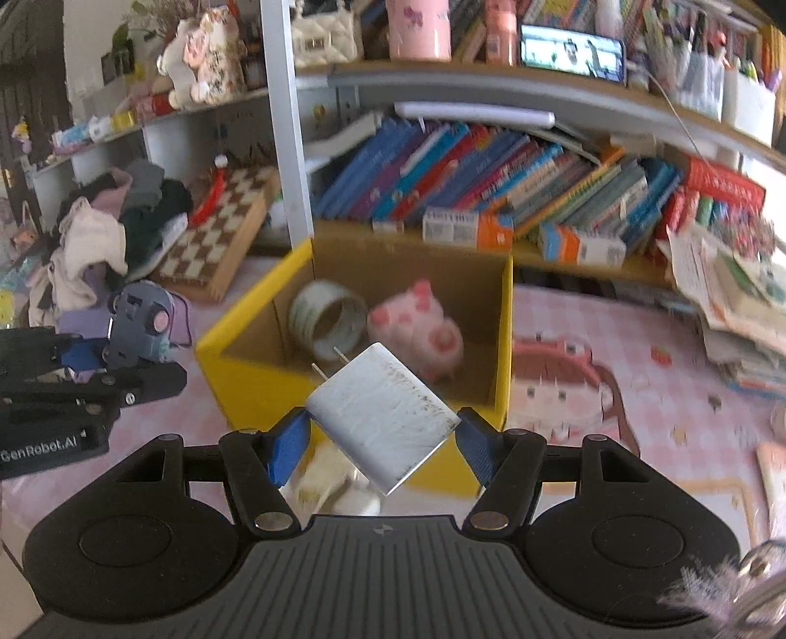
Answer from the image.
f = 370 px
(1) If a function returns true when its first argument is farther from the camera, does `check(the white charger plug, the pink plush pig)` return true?
A. no B. yes
Solution: A
(2) Suppose a sound pulse were emitted from the camera. Which would it hit sooner, the white charger plug or the pink plush pig?
A. the pink plush pig B. the white charger plug
Solution: B
